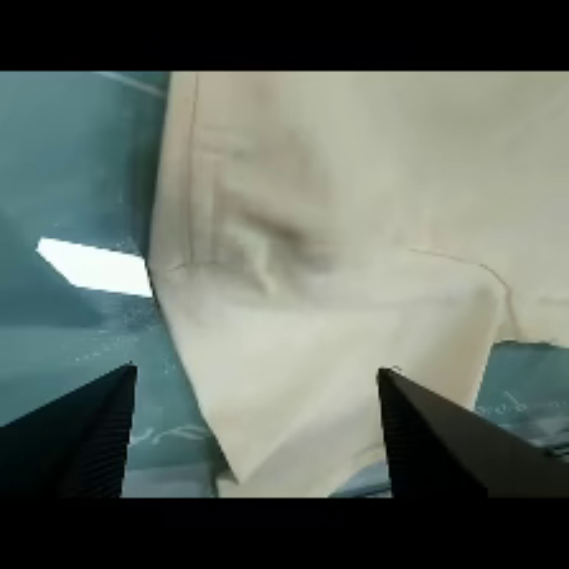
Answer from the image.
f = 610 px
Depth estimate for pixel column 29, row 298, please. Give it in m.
0.187 m.
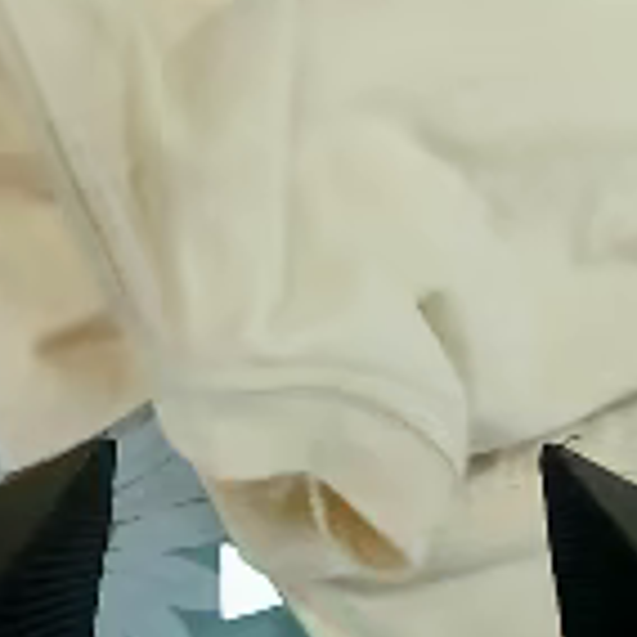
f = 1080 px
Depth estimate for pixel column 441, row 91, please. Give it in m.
0.313 m.
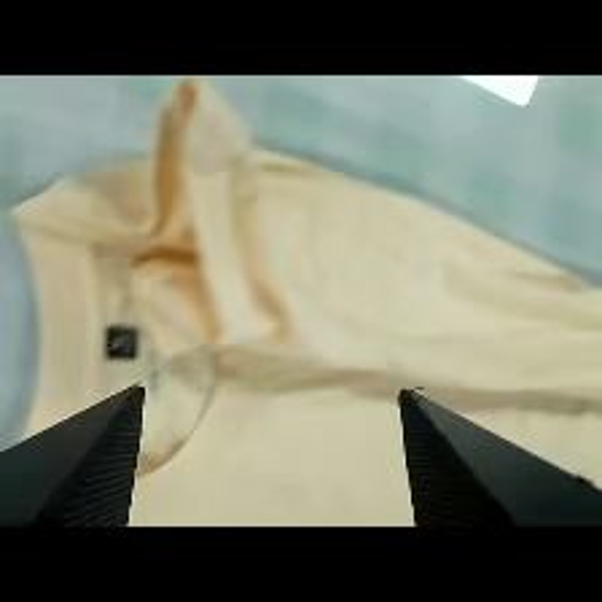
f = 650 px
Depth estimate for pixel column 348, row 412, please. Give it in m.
0.396 m.
